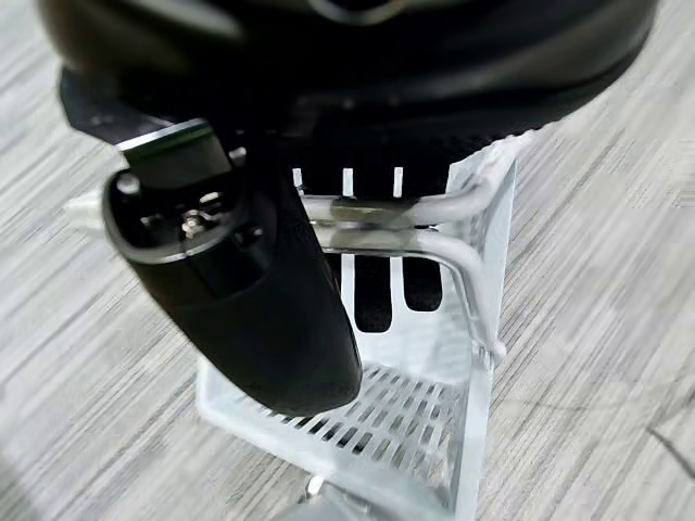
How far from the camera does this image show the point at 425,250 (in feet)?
0.357

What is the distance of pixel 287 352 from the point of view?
76mm

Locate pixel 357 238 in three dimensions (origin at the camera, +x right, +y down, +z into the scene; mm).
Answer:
(3, -11, 107)

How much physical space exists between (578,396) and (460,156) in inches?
22.12

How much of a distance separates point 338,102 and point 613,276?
0.634 metres

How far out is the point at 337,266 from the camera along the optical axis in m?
0.144

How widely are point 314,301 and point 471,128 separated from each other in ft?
0.156

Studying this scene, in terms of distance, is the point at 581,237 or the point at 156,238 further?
the point at 581,237

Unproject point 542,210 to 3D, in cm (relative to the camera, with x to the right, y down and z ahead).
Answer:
(33.3, -10.4, 56.0)

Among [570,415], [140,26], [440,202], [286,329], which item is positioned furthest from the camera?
[570,415]

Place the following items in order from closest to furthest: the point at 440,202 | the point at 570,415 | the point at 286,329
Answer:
the point at 286,329 < the point at 440,202 < the point at 570,415

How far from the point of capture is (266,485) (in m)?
0.511

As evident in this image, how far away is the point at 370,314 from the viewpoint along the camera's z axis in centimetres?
14.5

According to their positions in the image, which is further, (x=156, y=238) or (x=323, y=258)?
(x=323, y=258)

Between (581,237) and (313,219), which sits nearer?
(313,219)

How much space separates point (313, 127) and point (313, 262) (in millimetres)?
28

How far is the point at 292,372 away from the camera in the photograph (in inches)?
3.19

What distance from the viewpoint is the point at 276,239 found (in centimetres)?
6.2

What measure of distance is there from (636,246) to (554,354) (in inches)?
8.95

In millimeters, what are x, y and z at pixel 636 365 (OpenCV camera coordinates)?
(432, 140, 486)

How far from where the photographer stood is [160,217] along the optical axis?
5.8 cm

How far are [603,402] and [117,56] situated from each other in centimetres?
63.6

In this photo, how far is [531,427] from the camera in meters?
0.481
